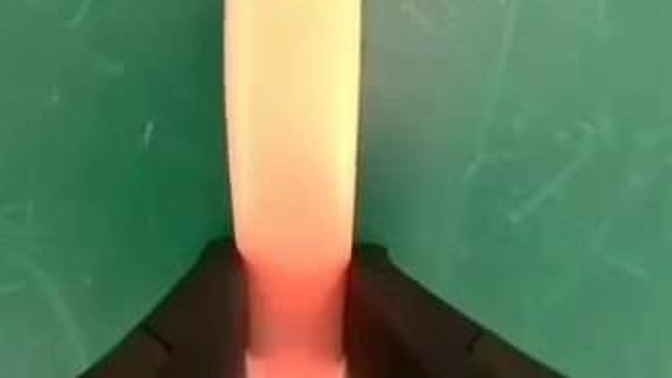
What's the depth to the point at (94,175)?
It's roughly 0.094 m from the lens.
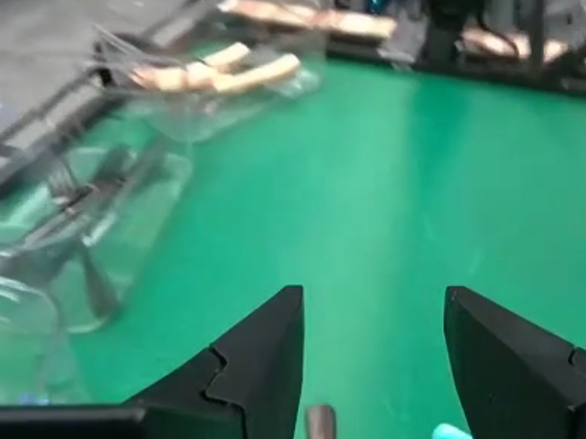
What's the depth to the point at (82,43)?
It's roughly 2.686 m from the lens.
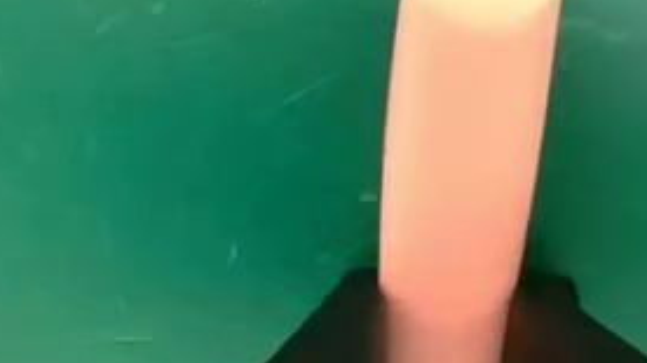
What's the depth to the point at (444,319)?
It's roughly 0.101 m from the lens.
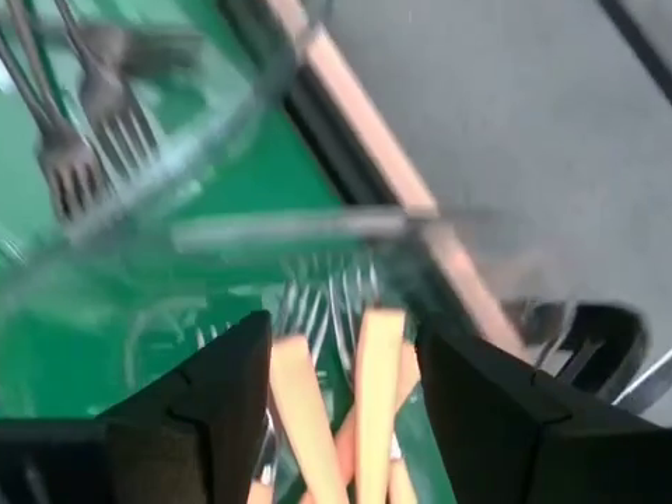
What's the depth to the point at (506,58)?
It's roughly 1.290 m from the lens.
